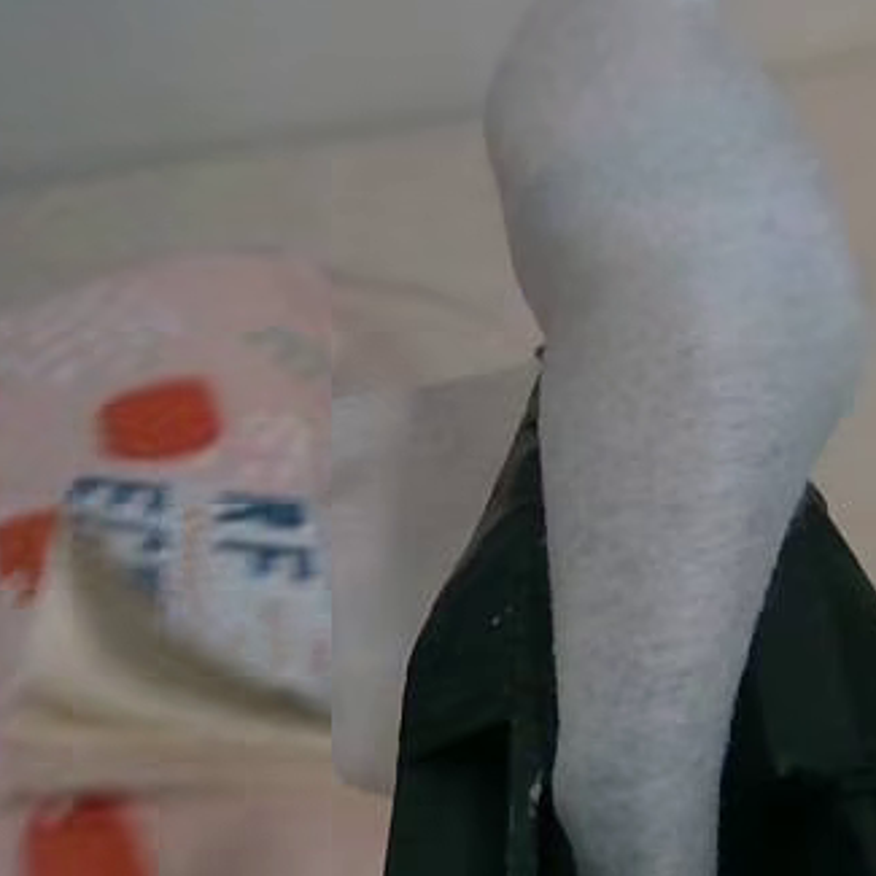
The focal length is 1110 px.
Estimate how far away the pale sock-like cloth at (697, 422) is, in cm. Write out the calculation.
True size ≈ 1.9 cm
Opposite edges: (542, 438), (845, 408)
Size in pixels = √((845 - 542)² + (438 - 408)²) = 304 px
Depth = focal length · true size / size in pixels = 1110 · 1.9 / 304 = 6.9 cm
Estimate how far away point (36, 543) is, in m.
0.457
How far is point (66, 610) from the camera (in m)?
0.415
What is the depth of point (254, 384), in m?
0.557
